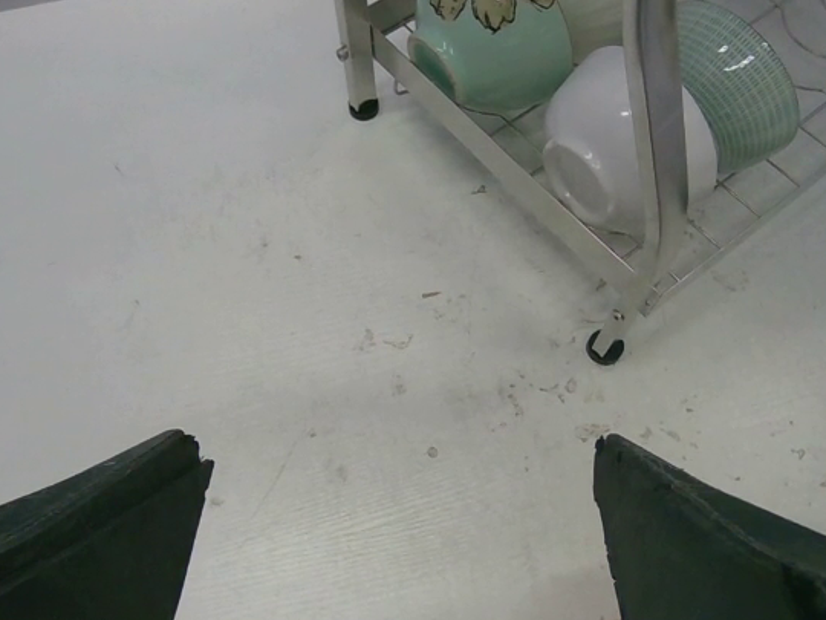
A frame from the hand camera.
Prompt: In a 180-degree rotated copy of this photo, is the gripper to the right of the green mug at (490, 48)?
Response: yes

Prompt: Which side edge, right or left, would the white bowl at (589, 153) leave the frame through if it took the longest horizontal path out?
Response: left

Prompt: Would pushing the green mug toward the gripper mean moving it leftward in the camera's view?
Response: yes

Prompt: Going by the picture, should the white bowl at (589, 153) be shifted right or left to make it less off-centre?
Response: left

